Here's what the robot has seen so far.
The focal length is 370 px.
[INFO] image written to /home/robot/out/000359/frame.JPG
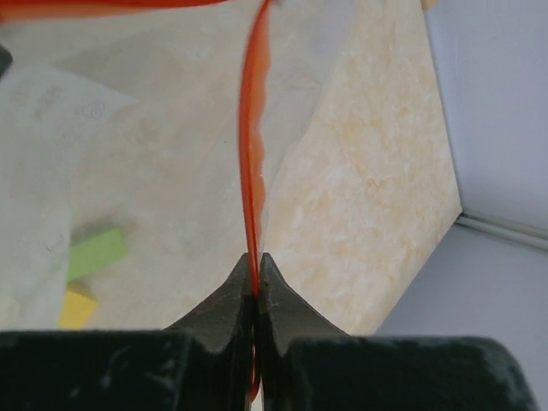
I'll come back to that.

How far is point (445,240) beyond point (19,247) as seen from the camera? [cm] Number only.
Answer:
47.2
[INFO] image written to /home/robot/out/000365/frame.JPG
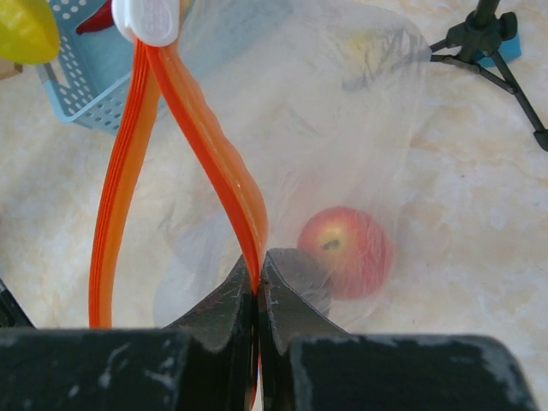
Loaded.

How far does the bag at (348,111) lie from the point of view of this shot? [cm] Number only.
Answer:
39.2
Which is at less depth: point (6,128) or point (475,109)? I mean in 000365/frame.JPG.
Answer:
point (475,109)
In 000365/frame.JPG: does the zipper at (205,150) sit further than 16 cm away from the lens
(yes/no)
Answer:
No
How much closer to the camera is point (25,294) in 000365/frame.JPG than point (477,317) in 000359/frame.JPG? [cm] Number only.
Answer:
12.4
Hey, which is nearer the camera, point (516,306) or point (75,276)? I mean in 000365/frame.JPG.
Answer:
point (516,306)
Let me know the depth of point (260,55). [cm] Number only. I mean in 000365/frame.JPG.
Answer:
43.2
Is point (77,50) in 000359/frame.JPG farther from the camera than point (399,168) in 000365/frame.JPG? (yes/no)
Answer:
No
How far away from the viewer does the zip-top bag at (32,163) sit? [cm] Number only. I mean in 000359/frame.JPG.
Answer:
24.0
